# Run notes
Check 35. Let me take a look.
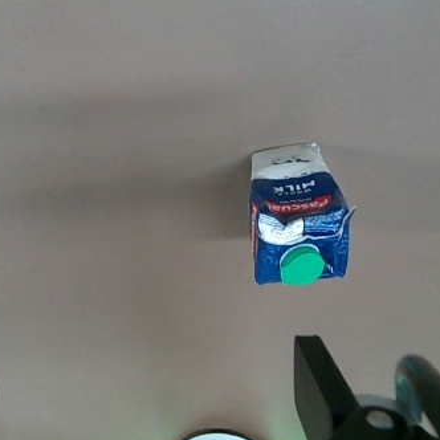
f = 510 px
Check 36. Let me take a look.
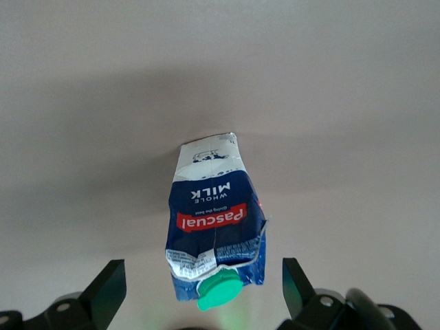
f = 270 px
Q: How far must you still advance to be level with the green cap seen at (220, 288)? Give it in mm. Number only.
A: 14
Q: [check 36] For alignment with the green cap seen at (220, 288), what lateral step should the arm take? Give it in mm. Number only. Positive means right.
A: +10
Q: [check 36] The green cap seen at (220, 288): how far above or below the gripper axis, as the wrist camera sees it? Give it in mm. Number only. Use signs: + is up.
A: -26
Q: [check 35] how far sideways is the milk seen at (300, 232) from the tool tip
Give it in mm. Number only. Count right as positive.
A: +105
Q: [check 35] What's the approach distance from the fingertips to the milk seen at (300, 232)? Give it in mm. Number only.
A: 217
